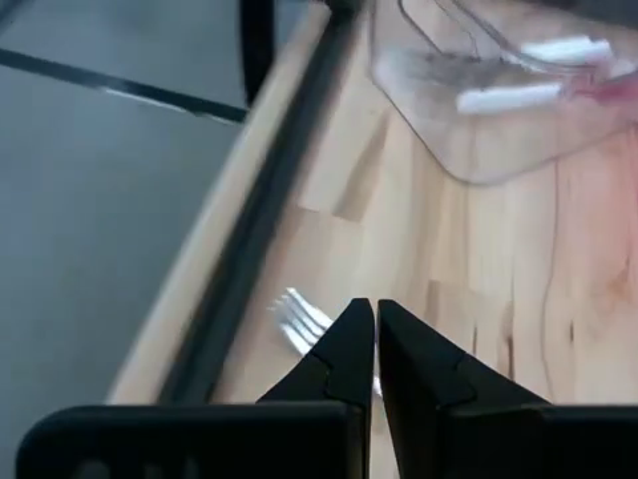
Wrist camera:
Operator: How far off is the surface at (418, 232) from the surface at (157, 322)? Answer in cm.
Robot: 15.4
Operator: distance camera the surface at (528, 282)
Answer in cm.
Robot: 24.9
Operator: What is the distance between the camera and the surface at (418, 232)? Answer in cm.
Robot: 26.1
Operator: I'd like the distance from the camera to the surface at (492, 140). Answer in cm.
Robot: 29.9
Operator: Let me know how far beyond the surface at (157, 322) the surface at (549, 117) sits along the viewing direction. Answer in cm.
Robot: 10.1
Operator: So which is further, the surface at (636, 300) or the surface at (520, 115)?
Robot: surface at (520, 115)
